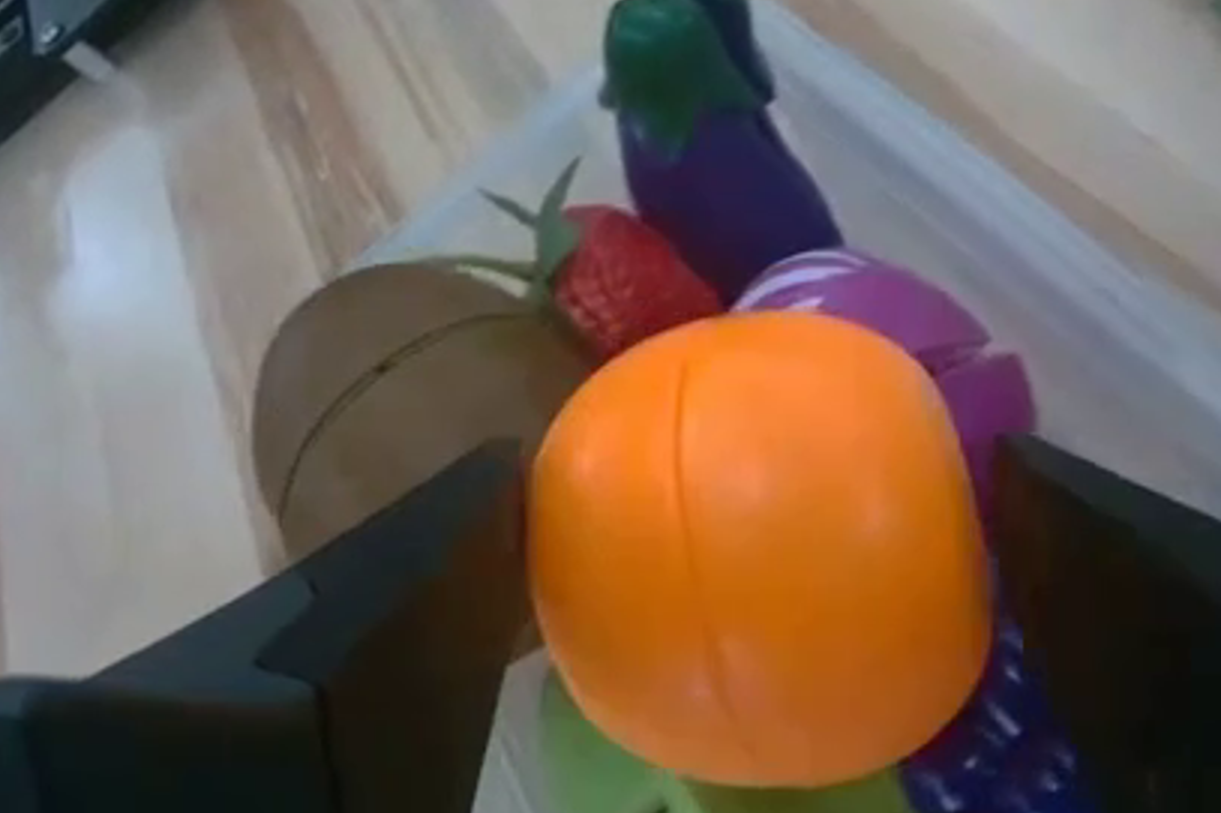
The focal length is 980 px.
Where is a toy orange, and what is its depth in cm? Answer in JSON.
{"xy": [760, 574], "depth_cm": 9.1}
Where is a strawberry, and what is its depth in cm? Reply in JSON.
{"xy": [607, 274], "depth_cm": 15.7}
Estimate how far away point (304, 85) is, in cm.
33.2
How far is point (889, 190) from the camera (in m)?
0.213
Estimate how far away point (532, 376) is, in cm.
13.6
